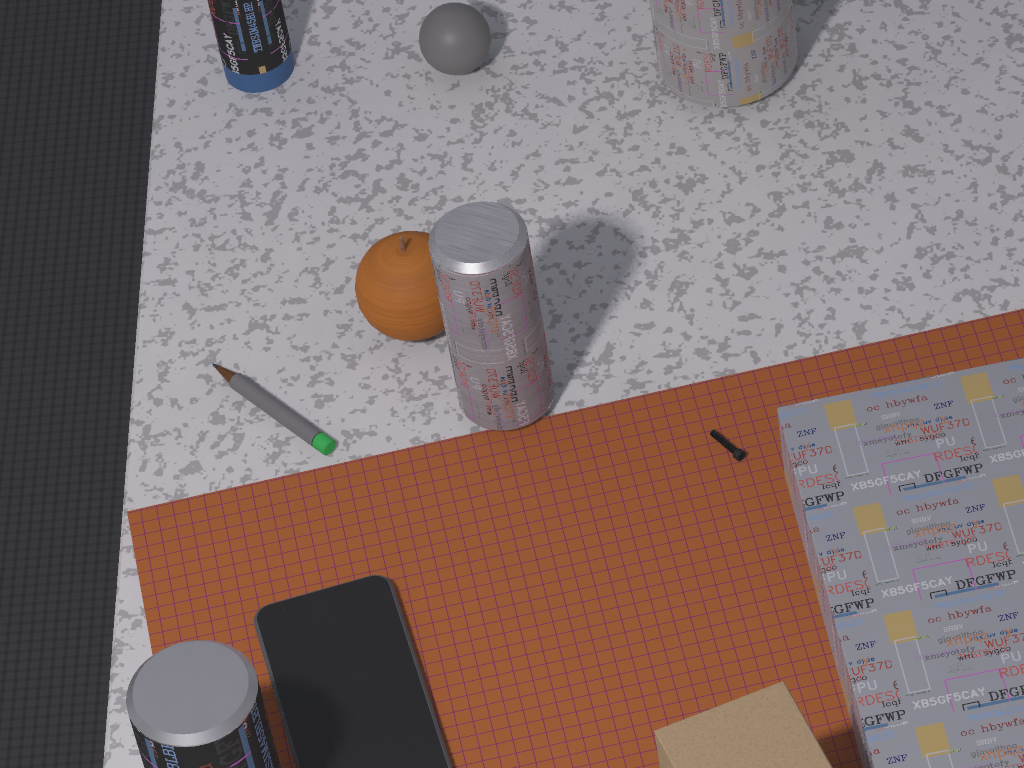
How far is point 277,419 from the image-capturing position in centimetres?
247.2

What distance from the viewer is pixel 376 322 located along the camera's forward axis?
2.48 metres

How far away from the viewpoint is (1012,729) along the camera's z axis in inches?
86.72

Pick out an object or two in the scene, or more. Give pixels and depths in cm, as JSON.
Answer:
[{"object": "pen", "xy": [278, 410], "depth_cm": 247.1}, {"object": "bolt", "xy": [728, 446], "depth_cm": 241.8}]

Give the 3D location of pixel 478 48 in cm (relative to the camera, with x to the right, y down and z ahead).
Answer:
(-2.0, -19.7, 262.1)

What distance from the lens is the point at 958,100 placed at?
2.58 meters

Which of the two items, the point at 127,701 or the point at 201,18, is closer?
the point at 127,701

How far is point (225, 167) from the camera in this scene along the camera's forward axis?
8.588 ft

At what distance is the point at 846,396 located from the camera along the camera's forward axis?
2.36 m

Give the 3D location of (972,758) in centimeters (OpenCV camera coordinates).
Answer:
(22.6, 18.4, 219.4)

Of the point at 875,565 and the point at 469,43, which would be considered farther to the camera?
the point at 469,43

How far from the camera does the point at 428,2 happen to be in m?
2.69

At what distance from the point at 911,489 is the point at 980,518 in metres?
0.04

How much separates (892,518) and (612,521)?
0.565 feet

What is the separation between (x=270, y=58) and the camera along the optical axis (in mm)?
2639

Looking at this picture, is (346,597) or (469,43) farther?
(469,43)

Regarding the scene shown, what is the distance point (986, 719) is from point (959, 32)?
55.4 centimetres

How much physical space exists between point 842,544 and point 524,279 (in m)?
0.23
